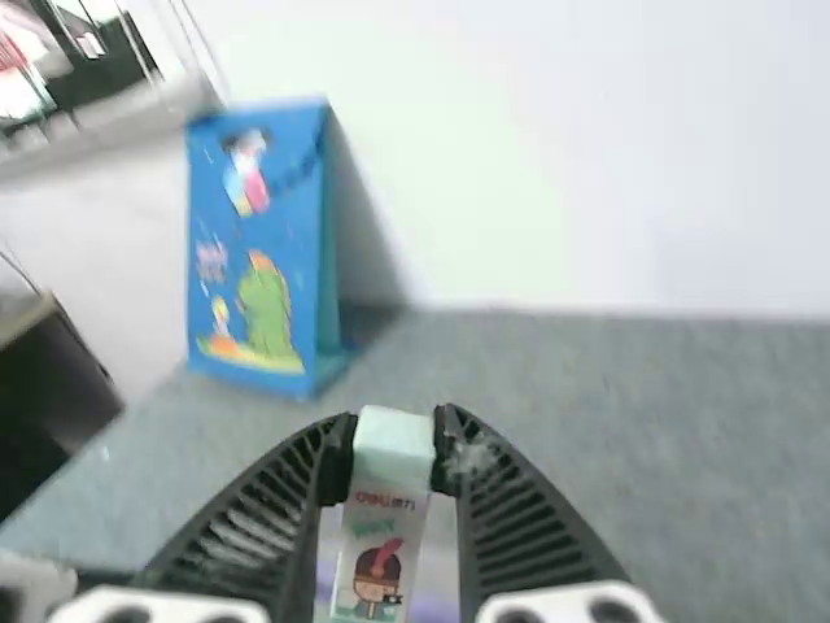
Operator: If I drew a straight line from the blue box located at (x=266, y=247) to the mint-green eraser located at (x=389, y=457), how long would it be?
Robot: 47.5 cm
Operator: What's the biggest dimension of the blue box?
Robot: 27.0 cm
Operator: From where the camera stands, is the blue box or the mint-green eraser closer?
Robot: The mint-green eraser
